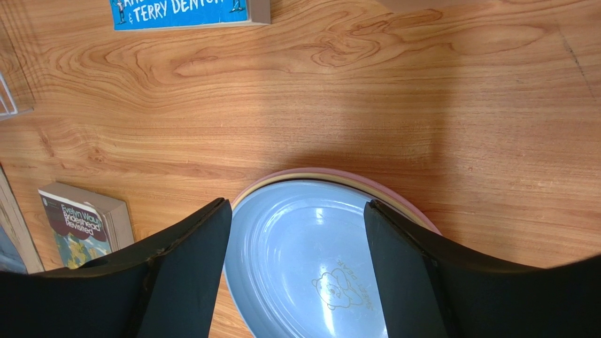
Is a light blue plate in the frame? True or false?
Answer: True.
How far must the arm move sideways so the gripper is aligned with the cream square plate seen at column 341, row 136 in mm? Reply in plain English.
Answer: I don't see the cream square plate anywhere in the frame.
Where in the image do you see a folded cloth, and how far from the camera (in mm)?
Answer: I can't tell, because I don't see any folded cloth.
